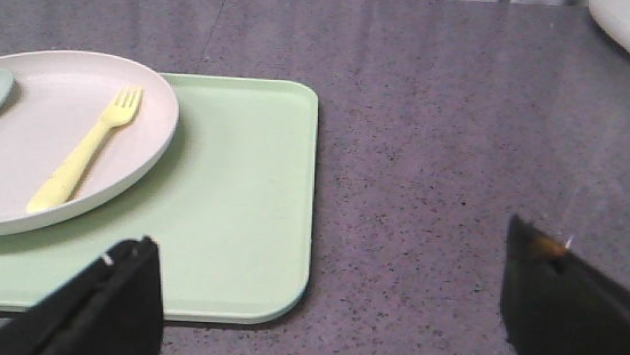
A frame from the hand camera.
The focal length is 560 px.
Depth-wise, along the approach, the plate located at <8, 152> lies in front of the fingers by 0.302 meters.
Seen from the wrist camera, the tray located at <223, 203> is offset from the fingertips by 0.073 meters left.
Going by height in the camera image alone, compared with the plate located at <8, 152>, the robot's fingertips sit lower.
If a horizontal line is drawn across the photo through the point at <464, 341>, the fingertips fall above it.
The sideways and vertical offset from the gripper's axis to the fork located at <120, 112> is 0.176 meters left and 0.092 meters down.
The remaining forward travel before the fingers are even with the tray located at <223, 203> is 0.259 meters.
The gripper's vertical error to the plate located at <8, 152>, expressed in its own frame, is 0.105 meters down.
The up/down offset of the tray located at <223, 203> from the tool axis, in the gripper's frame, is 0.126 meters down.
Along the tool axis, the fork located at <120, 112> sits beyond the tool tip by 0.357 meters.
